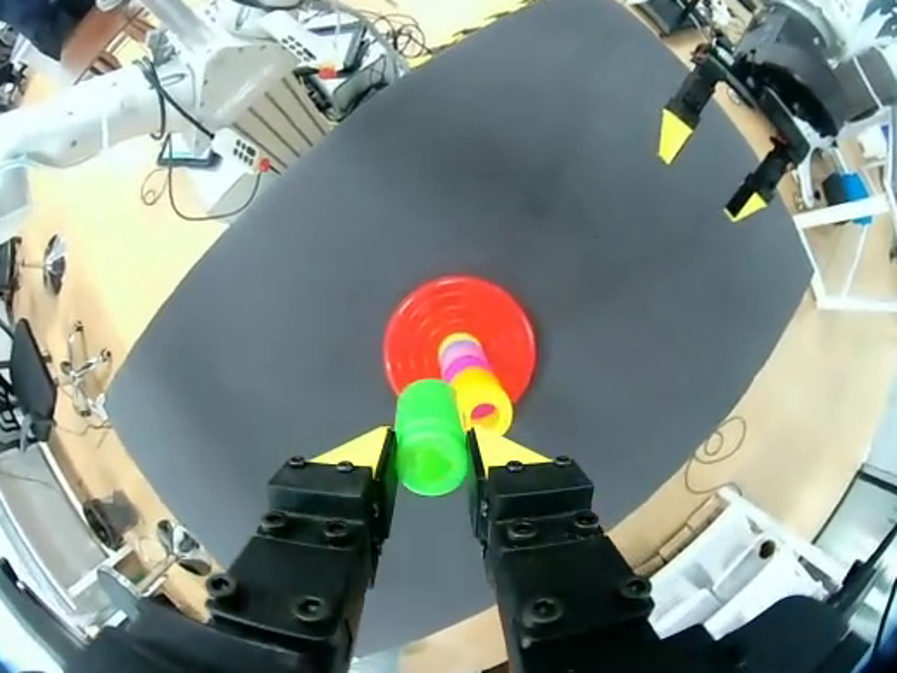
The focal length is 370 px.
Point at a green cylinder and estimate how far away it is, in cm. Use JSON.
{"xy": [432, 449], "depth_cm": 10.9}
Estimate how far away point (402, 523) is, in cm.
42.4
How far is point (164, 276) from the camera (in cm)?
120.3
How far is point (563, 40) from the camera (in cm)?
40.5
